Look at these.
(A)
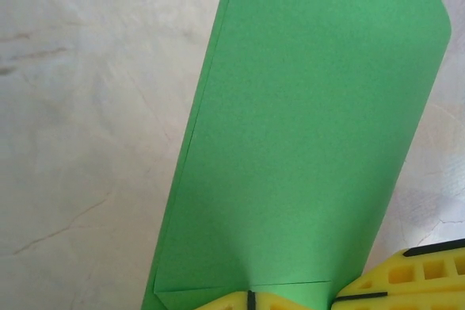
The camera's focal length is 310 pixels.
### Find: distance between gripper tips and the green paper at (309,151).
5.0 centimeters.

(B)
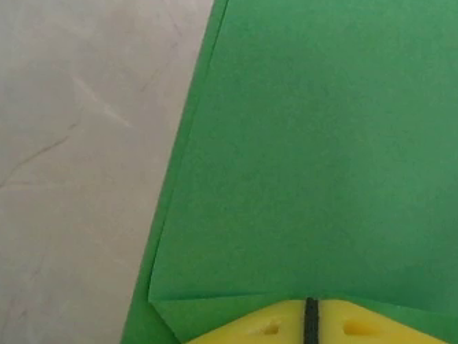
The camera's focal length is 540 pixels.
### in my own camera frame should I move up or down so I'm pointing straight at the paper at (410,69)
Up.

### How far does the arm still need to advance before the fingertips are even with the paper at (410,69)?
1.9 centimeters.

